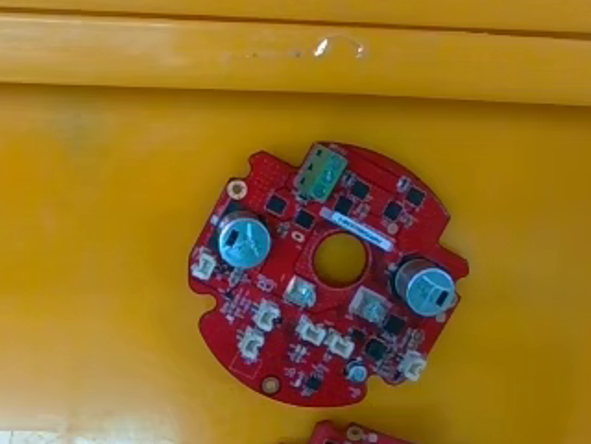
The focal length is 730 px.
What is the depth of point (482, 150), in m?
0.242
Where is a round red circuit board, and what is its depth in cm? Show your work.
Location: (270, 315)
Opposite edges: (264, 394), (385, 158)
Apparent size = √((385 - 264)² + (394 - 158)²) = 265 px
Actual size ≈ 9.0 cm
Depth = focal length × actual size / apparent size = 730 × 9.0 / 265 = 24.8 cm
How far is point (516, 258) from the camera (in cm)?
25.7
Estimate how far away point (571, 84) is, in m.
0.170
